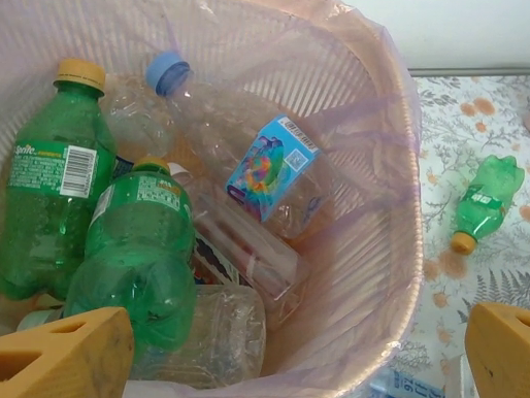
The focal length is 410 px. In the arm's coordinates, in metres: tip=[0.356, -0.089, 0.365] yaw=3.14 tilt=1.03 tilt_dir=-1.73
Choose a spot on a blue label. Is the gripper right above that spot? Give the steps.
Blue label: at (282, 151)
Where the gripper would land: (232, 386)
Gap right in the image ≈ 0.020 m
Gap up in the image ≈ 0.136 m
Image right, in the arm's axes = (cos(yaw), sin(yaw)) = (cos(3.14), sin(3.14)) = (-1.000, 0.002)
Image up, in the arm's axes = (-sin(yaw), cos(yaw)) = (-0.002, -1.000)
Move = gap right * image right + gap up * image up = 0.020 * (-1.000, 0.002) + 0.136 * (-0.002, -1.000) = (-0.020, -0.136) m
Target = tip + move = (0.356, -0.089) + (-0.020, -0.136) = (0.336, -0.225) m
Distance to move = sqrt((-0.020)^2 + (-0.136)^2) = 0.137 m
Lined up (within 0.02 m)? 0.137 >= 0.02, so no
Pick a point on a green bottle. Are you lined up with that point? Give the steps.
Green bottle: at (62, 164)
Where the gripper would land: (232, 386)
Gap right in the image ≈ -0.115 m
Gap up in the image ≈ 0.121 m
Image right, in the arm's axes = (cos(yaw), sin(yaw)) = (cos(3.14), sin(3.14)) = (-1.000, 0.002)
Image up, in the arm's axes = (-sin(yaw), cos(yaw)) = (-0.002, -1.000)
Move = gap right * image right + gap up * image up = -0.115 * (-1.000, 0.002) + 0.121 * (-0.002, -1.000) = (0.115, -0.121) m
Target = tip + move = (0.356, -0.089) + (0.115, -0.121) = (0.471, -0.210) m
Distance to move = sqrt(0.115^2 + (-0.121)^2) = 0.167 m
Lined up (within 0.02 m)? 0.167 >= 0.02, so no
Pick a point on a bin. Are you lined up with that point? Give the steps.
Bin: at (112, 3)
Where the gripper would land: (232, 386)
Gap right in the image ≈ -0.100 m
Gap up in the image ≈ 0.219 m
Image right, in the arm's axes = (cos(yaw), sin(yaw)) = (cos(3.14), sin(3.14)) = (-1.000, 0.002)
Image up, in the arm's axes = (-sin(yaw), cos(yaw)) = (-0.002, -1.000)
Move = gap right * image right + gap up * image up = -0.100 * (-1.000, 0.002) + 0.219 * (-0.002, -1.000) = (0.100, -0.219) m
Target = tip + move = (0.356, -0.089) + (0.100, -0.219) = (0.456, -0.308) m
Distance to move = sqrt(0.100^2 + (-0.219)^2) = 0.241 m
Lined up (within 0.02 m)? 0.241 >= 0.02, so no
